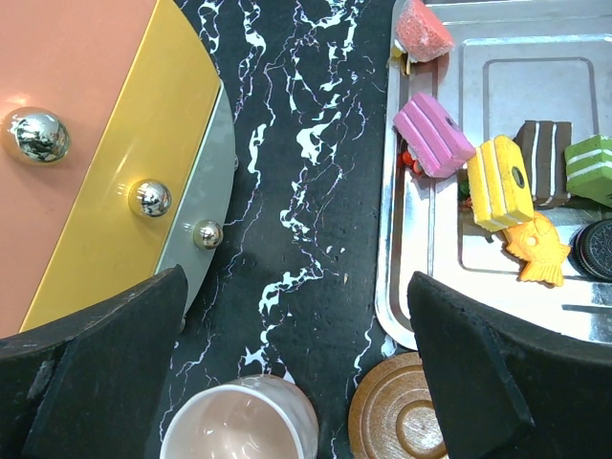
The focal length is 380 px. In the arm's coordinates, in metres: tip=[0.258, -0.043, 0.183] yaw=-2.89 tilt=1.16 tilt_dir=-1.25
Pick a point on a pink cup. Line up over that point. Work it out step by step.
Pink cup: at (239, 421)
Spot straight below the gripper: (331, 312)
Error right in the picture ≈ -0.073 m
Error up in the picture ≈ -0.084 m
Picture right, in the arm's axes = (cos(yaw), sin(yaw)) = (cos(-2.89), sin(-2.89)) = (-0.969, -0.249)
Picture up, in the arm's axes = (-sin(yaw), cos(yaw)) = (0.249, -0.969)
Move = error right × picture right + error up × picture up = -0.073 × (-0.969, -0.249) + (-0.084) × (0.249, -0.969) = (0.050, 0.100) m
Goal = tip + move = (0.258, -0.043) + (0.050, 0.100) = (0.308, 0.057) m
Length of the move = √(0.050² + 0.100²) = 0.112 m
Lined up to begin with (within 0.02 m)? 0.112 ≥ 0.02, so no
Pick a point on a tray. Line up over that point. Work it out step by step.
Tray: at (535, 85)
Spot straight below the gripper: (331, 312)
Error right in the picture ≈ 0.187 m
Error up in the picture ≈ 0.193 m
Picture right, in the arm's axes = (cos(yaw), sin(yaw)) = (cos(-2.89), sin(-2.89)) = (-0.969, -0.249)
Picture up, in the arm's axes = (-sin(yaw), cos(yaw)) = (0.249, -0.969)
Move = error right × picture right + error up × picture up = 0.187 × (-0.969, -0.249) + 0.193 × (0.249, -0.969) = (-0.133, -0.234) m
Goal = tip + move = (0.258, -0.043) + (-0.133, -0.234) = (0.125, -0.277) m
Length of the move = √((-0.133)² + (-0.234)²) = 0.269 m
Lined up to begin with (within 0.02 m)? 0.269 ≥ 0.02, so no
